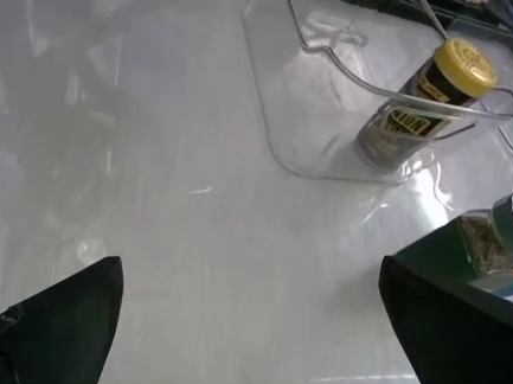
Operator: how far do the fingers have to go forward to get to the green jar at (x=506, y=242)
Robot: 0.099 m
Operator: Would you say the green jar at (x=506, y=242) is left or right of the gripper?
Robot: right
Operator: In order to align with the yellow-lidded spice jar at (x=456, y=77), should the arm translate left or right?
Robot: right
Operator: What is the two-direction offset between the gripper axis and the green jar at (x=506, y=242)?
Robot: right: 0.148 m, down: 0.035 m
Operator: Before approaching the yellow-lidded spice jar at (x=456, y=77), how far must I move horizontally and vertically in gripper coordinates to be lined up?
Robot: right: 0.153 m, up: 0.051 m
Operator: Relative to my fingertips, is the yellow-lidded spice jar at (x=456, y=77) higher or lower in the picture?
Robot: higher
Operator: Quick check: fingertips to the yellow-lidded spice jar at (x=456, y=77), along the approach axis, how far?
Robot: 0.189 m
